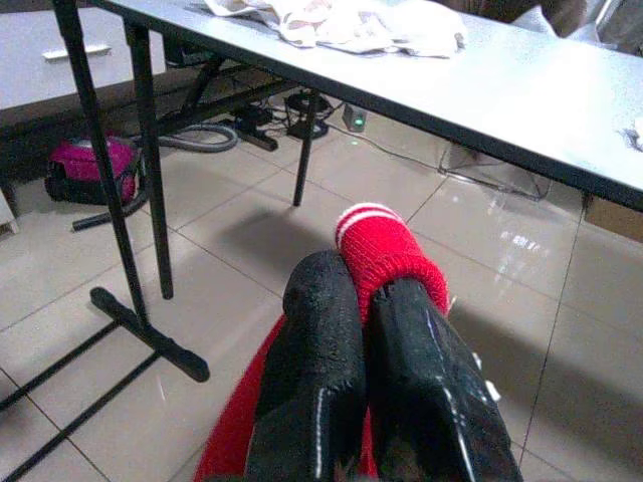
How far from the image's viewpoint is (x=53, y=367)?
33.17 inches

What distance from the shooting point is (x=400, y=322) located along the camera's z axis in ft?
0.216

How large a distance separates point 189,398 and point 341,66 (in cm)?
70.7

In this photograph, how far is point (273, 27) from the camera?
551 mm

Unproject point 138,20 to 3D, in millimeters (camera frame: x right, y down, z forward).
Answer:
(-250, -295, 546)

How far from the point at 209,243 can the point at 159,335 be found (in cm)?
35.4

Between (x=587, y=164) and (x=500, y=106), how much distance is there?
0.126 metres

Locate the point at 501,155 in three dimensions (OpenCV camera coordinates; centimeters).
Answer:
(16.3, -7.9, 37.7)

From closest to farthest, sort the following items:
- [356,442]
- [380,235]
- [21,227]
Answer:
[356,442] → [380,235] → [21,227]

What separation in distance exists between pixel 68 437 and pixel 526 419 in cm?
92.9

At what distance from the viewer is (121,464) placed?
734 mm

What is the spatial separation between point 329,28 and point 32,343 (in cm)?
88.3

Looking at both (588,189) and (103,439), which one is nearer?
(588,189)

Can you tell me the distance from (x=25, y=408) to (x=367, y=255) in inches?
37.96

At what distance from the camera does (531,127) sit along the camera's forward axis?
0.402 m

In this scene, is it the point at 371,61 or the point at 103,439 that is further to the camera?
the point at 103,439

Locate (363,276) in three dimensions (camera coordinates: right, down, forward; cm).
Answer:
(0.7, 0.7, 7.5)

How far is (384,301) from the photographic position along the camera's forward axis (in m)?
0.071

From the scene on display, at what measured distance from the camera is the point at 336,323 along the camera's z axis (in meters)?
0.065

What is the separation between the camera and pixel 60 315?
946mm

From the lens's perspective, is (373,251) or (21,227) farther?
(21,227)

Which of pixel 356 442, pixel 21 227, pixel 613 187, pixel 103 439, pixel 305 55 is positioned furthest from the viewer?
pixel 21 227

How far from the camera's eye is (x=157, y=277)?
107.1 centimetres
